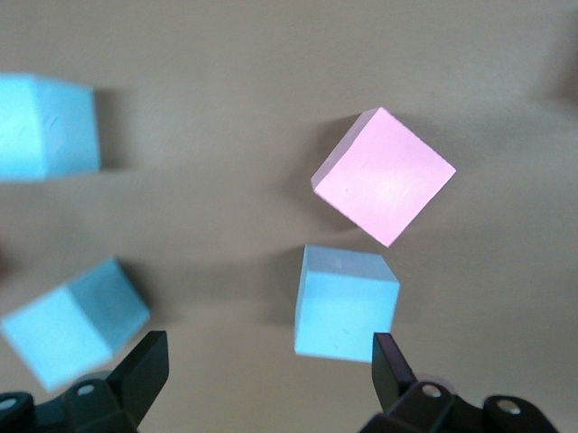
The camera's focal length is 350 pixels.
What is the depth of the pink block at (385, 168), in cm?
20.1
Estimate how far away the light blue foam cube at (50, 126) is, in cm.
22.3
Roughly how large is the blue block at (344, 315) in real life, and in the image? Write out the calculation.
True span ≈ 7.8 cm
Edges: (339, 358), (354, 252)
Span in pixels = √((354 − 339)² + (358 − 252)²) = 107 px
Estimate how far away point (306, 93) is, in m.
0.26
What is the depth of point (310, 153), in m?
0.27
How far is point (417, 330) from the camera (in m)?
0.30
